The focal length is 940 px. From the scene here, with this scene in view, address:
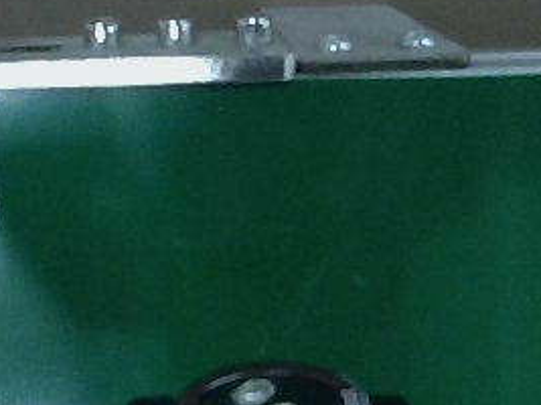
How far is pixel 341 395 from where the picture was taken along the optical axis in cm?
15.5

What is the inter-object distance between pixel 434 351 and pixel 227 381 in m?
0.053

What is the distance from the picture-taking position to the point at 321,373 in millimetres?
161

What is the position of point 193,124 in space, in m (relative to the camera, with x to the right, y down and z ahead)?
(-0.014, -0.014, 0.173)

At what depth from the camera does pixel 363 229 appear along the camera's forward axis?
0.604ft

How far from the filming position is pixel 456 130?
18.0cm

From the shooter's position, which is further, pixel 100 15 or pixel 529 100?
pixel 100 15

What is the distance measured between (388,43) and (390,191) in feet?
0.097

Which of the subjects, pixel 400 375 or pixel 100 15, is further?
pixel 100 15

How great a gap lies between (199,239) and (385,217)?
3.6 centimetres

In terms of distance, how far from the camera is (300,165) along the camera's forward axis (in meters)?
0.178

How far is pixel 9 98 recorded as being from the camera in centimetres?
16.7

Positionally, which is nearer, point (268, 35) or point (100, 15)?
point (268, 35)

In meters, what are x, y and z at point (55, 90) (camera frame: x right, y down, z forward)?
(-0.039, -0.020, 0.167)

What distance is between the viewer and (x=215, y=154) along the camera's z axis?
17.6 cm

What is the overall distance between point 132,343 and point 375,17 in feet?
0.319

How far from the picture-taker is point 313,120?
17.6 cm

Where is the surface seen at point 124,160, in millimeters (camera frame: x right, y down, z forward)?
(-27, -8, 174)

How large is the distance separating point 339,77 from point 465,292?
0.051 m

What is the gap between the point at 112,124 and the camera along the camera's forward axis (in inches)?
6.73

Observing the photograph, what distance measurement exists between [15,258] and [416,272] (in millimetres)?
78
